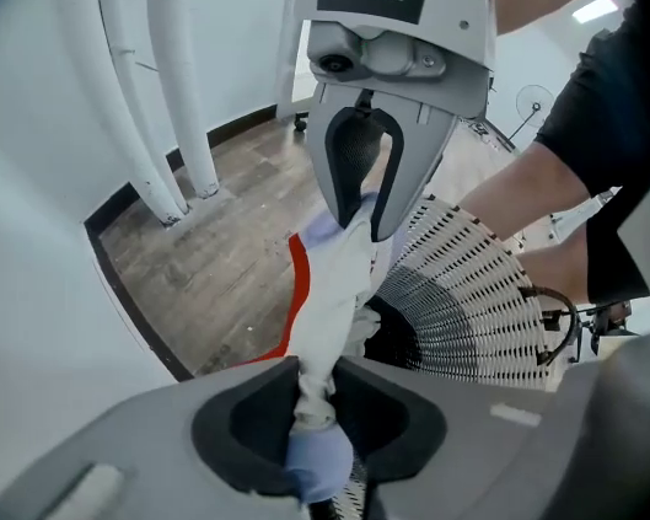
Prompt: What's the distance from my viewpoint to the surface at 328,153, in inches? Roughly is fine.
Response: 5 in

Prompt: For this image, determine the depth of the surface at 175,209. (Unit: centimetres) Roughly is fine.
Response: 51 cm

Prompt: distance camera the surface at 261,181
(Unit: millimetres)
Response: 693 mm

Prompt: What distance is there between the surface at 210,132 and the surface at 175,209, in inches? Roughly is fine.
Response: 18 in

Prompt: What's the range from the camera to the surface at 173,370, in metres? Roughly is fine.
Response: 0.34 m

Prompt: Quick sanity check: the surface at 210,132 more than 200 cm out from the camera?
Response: No

